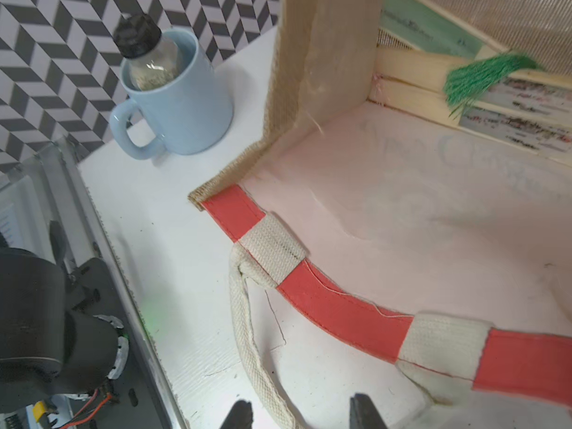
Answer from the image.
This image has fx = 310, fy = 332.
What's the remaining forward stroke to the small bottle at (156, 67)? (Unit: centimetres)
29.7 cm
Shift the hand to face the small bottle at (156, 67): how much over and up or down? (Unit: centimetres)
11.5 cm to the left, 8.3 cm up
